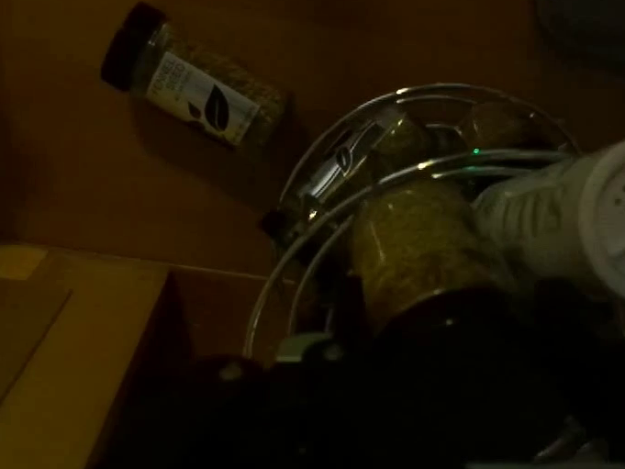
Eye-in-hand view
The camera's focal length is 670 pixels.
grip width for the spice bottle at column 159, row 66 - 0.039 m
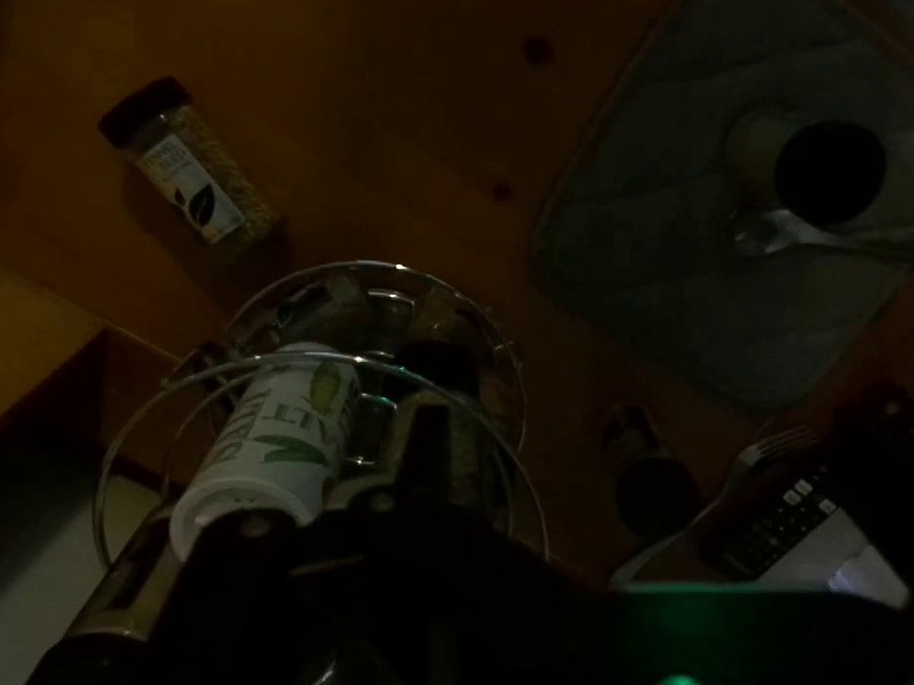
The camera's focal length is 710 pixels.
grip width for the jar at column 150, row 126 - 0.038 m
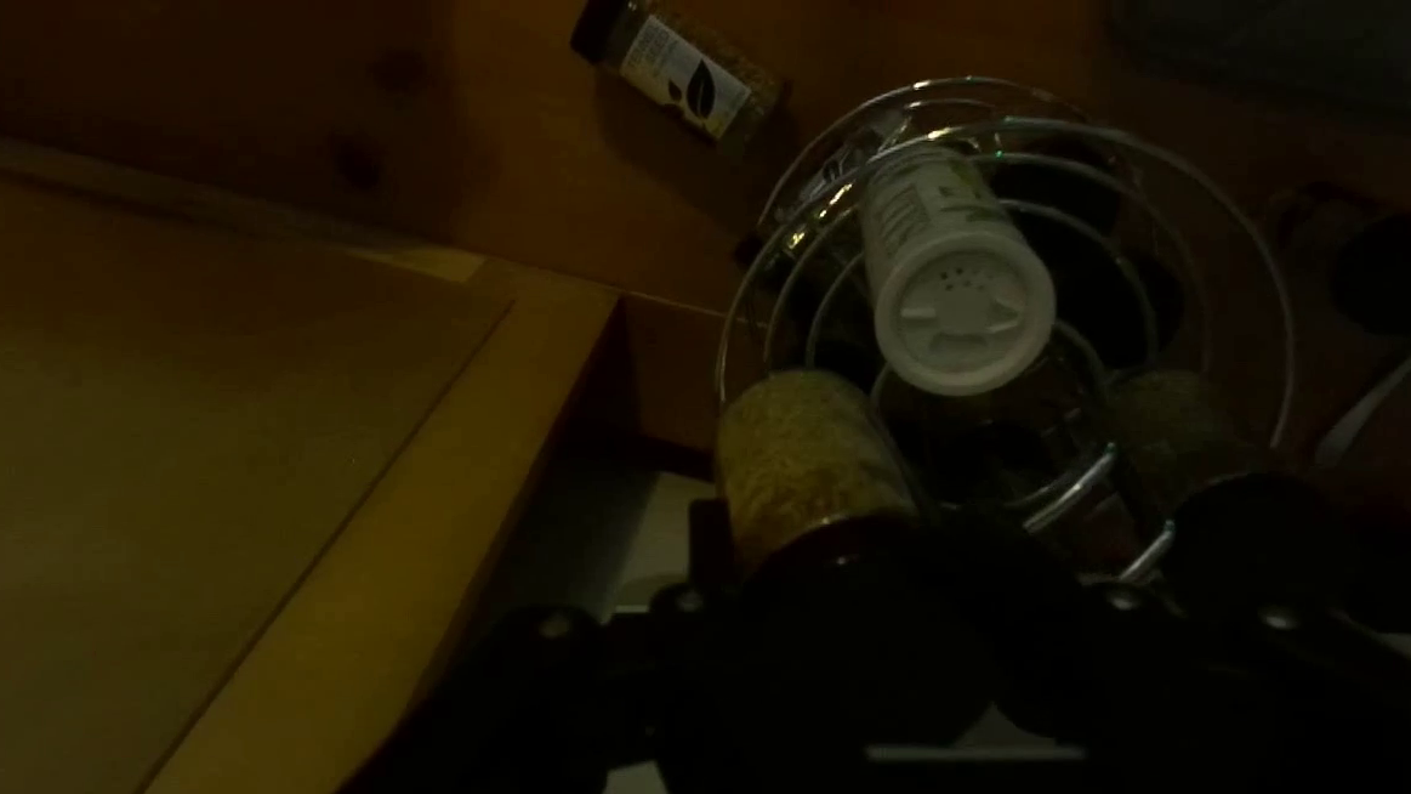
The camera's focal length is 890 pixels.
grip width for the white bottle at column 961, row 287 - 0.038 m
